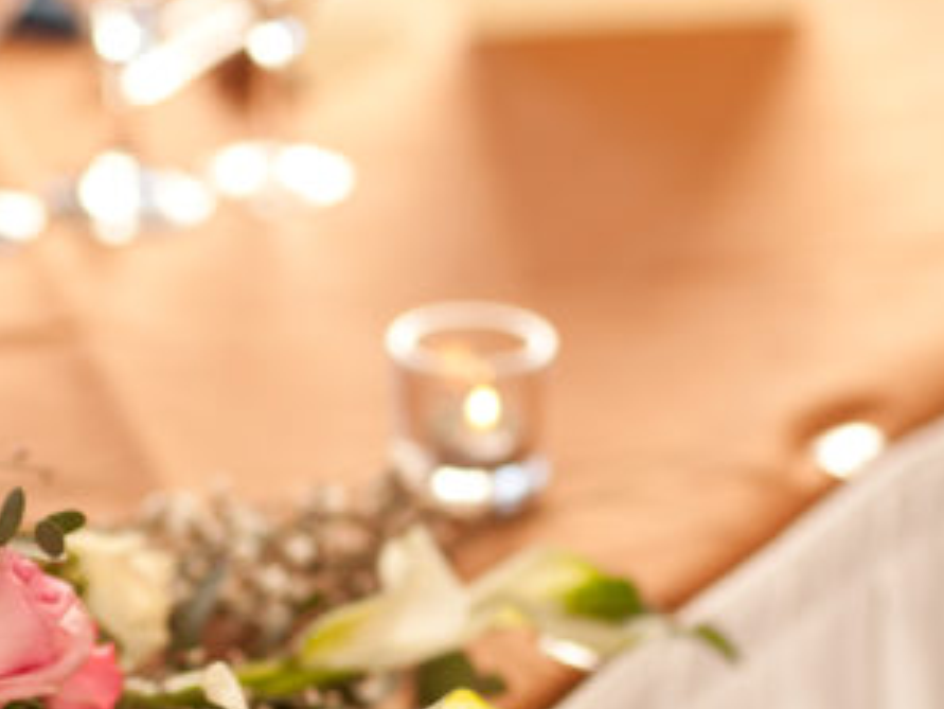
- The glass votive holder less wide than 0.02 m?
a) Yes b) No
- b
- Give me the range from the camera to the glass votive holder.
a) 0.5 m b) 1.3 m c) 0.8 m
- b
